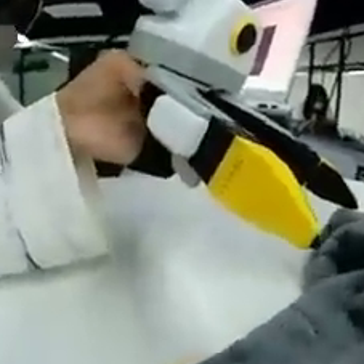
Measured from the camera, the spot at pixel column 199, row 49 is 195 millimetres away.
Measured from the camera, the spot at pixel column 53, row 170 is 214 millimetres away.
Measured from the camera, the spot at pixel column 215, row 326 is 174 millimetres away.
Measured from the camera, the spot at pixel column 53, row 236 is 210 millimetres away.
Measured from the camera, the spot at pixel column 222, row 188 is 144 millimetres away.
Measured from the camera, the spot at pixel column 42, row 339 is 147 millimetres away.
